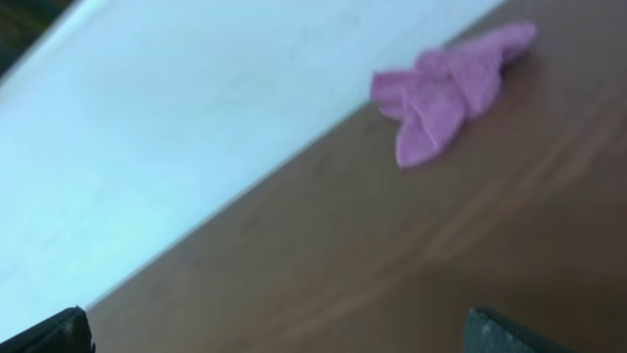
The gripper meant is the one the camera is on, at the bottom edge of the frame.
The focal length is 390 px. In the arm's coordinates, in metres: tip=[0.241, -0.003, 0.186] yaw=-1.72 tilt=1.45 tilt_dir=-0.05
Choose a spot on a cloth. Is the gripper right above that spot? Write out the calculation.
Cloth: at (435, 95)
Going straight down, the gripper lands: below the image
Error right in the image ≈ 0.106 m
Error up in the image ≈ 0.376 m
Image right, in the arm's axes = (cos(yaw), sin(yaw)) = (cos(-1.72), sin(-1.72)) = (-0.149, -0.989)
Image up, in the arm's axes = (-sin(yaw), cos(yaw)) = (0.989, -0.149)
Move = error right × image right + error up × image up = 0.106 × (-0.149, -0.989) + 0.376 × (0.989, -0.149) = (0.356, -0.161) m
Target = tip + move = (0.241, -0.003) + (0.356, -0.161) = (0.597, -0.164) m
Length of the move = √(0.356² + (-0.161)²) = 0.391 m
Lined up (within 0.02 m)? 0.391 ≥ 0.02, so no
